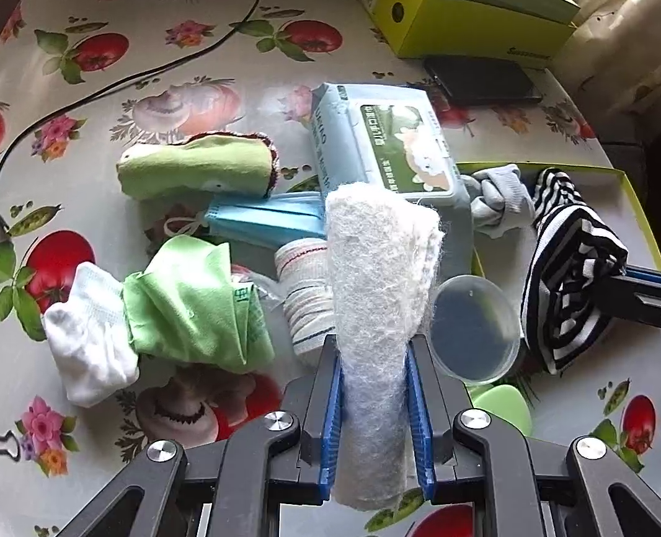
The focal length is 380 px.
### what's the gap in depth from pixel column 314, row 465 to pixel column 474, row 280
Use metres.
~0.157 m.

### how far apart the white towel at column 380, row 306 and pixel column 202, row 17
Use metres.
~0.430 m.

### Camera-to-white towel at column 380, row 306 range in metres?
~0.104 m.

### Pixel column 314, row 465 to pixel column 83, row 349, how far in metres?
~0.182 m.

